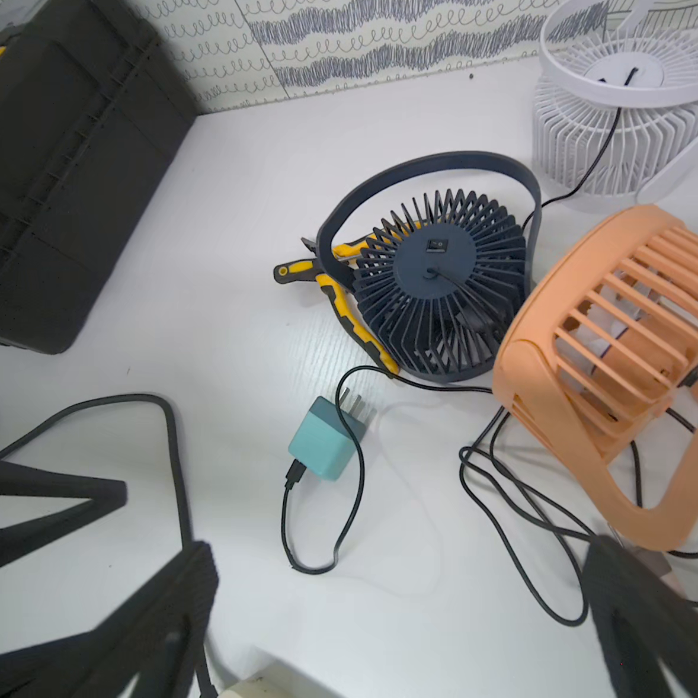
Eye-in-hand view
Would the teal adapter have a smaller row number than the orange fan in an image array where row 0 is the top?
no
Cropping away the half of the image with the orange fan, which half would be kept, left or right?
left
If you pan a magnifier upward starting at the photo's bottom edge, which of the orange fan or the teal adapter does it pass over first?
the teal adapter
If the photo were rotated 180 degrees, would the orange fan be to the left or right of the teal adapter?
left
First claim: the teal adapter is nearer the camera than the orange fan. Second claim: the orange fan is nearer the camera than the teal adapter. Which is true, the second claim or the first claim?
the second claim
First claim: the orange fan is closer to the camera than the teal adapter. Second claim: the teal adapter is closer to the camera than the orange fan. Which should be accepted, the second claim or the first claim?
the first claim
